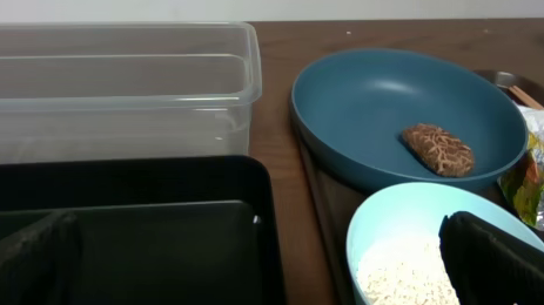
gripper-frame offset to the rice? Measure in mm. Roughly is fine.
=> right by 87 millimeters / down by 133 millimeters / forward by 91 millimeters
